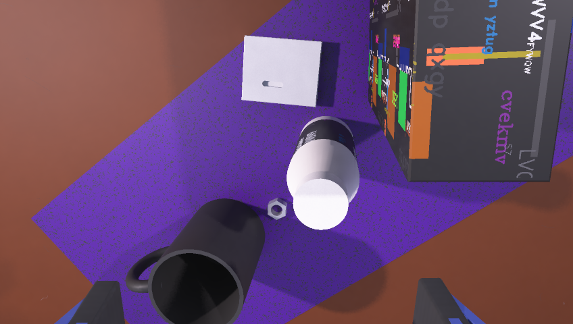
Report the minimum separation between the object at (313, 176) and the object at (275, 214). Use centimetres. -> 4.3
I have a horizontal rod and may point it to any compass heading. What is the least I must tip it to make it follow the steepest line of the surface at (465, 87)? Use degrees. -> 0
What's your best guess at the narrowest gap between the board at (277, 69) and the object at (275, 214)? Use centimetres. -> 8.7
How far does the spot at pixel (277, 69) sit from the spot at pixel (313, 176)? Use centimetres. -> 13.4
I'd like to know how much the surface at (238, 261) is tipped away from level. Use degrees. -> 90
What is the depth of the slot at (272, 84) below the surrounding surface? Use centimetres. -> 0.4
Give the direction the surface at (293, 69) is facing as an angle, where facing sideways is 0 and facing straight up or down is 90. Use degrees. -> 90
